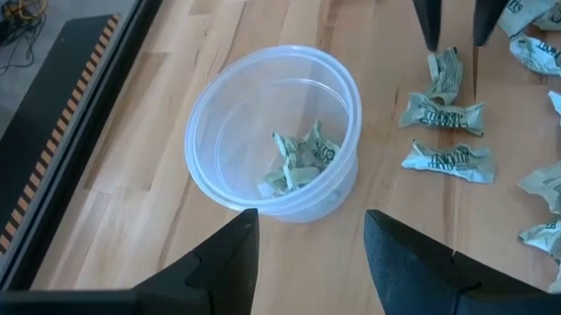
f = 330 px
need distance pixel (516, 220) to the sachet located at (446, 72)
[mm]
About 114 millimeters.
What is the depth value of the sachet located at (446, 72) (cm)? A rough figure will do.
About 24 centimeters.
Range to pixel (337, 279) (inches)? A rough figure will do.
About 9 inches.
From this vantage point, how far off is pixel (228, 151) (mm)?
About 225 millimeters.
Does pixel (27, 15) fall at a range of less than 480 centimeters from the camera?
Yes.
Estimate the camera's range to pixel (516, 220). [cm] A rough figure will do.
About 20 centimeters.
